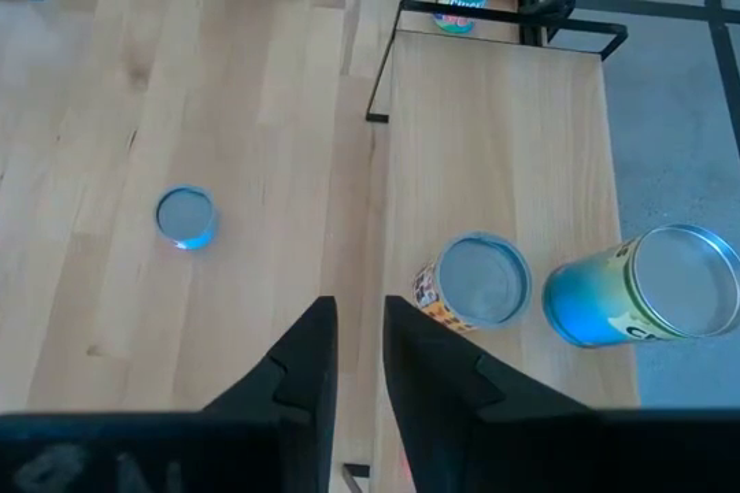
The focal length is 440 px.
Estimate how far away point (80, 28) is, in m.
0.576
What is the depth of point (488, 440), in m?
0.054
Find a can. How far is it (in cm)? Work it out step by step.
Pixel: (658, 289)
Endpoints: (640, 236), (649, 339)
Apparent span = √((649 − 640)² + (339 − 236)²) = 103 px
Actual span ≈ 6.4 cm
Distance from the camera = focal length × actual span ÷ apparent span = 440 × 6.4 ÷ 103 = 27.3 cm
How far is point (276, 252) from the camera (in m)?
0.501
